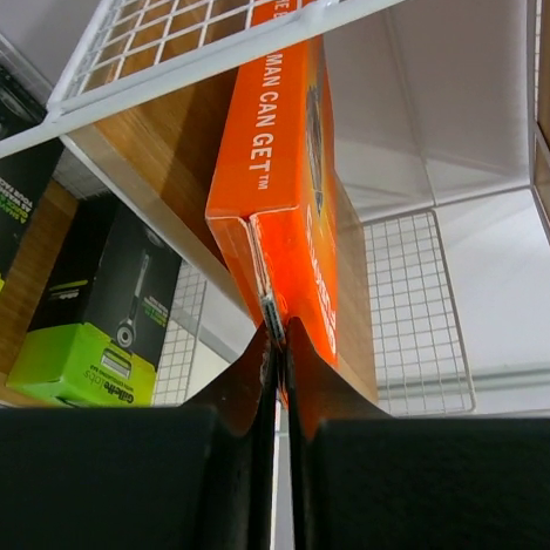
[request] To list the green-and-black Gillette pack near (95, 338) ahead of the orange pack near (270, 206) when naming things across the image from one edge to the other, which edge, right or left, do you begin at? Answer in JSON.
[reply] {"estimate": "left"}
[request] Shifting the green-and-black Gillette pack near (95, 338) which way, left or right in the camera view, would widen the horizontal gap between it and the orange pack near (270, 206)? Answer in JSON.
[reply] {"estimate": "left"}
